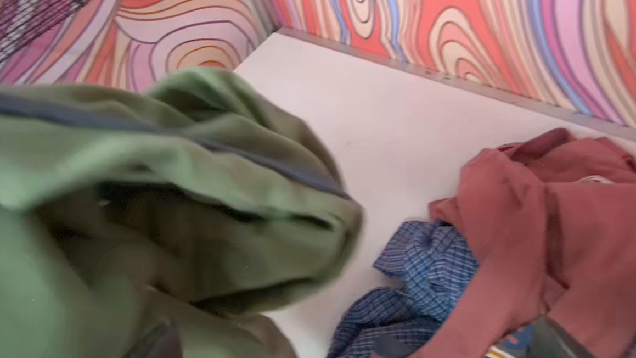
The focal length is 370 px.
Input: Give the horizontal offset in the image from the fingertips to the cloth at pixel 569,242. Give it in centimetres. Reply in plain English.
Output: Close to 17.6 centimetres to the right.
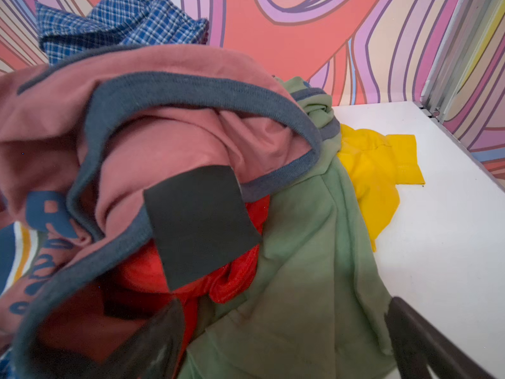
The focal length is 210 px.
Input: Give the horizontal offset in the image from the fingertips to the cloth at pixel 123,20. Give it in centimetres. Reply in plain English.
Output: Close to 11.3 centimetres to the left.
